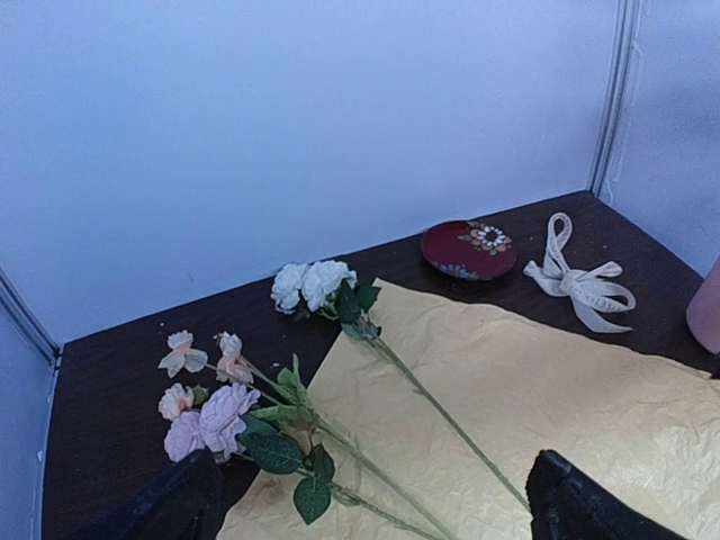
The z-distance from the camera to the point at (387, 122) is 0.528 m.
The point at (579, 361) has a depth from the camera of 0.424 m.
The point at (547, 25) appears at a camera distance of 0.506 m.
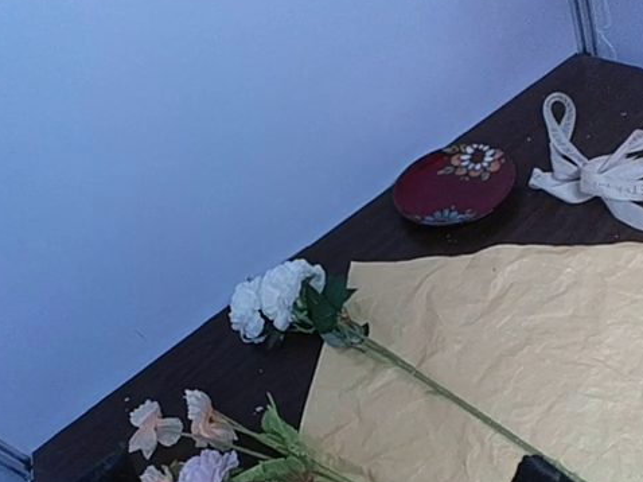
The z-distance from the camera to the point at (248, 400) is 0.447 m.
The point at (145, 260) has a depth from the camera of 0.519 m.
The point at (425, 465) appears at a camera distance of 0.319 m.
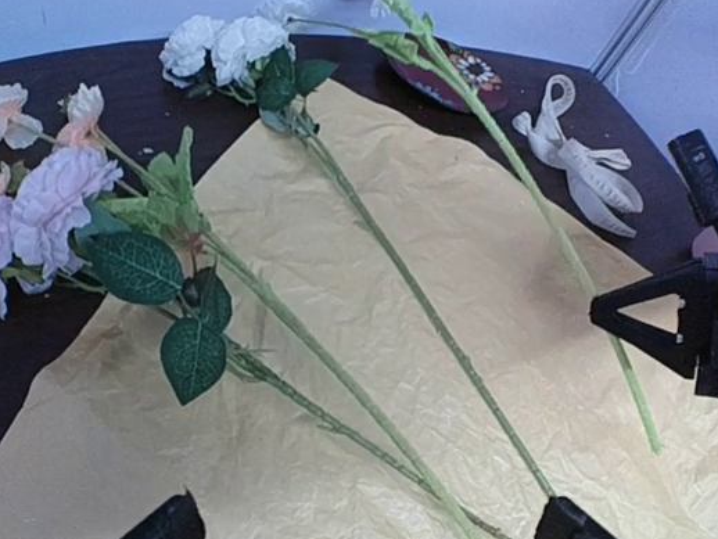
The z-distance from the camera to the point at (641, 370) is 0.350 m.
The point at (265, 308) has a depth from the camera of 0.289 m.
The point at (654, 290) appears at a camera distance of 0.235 m.
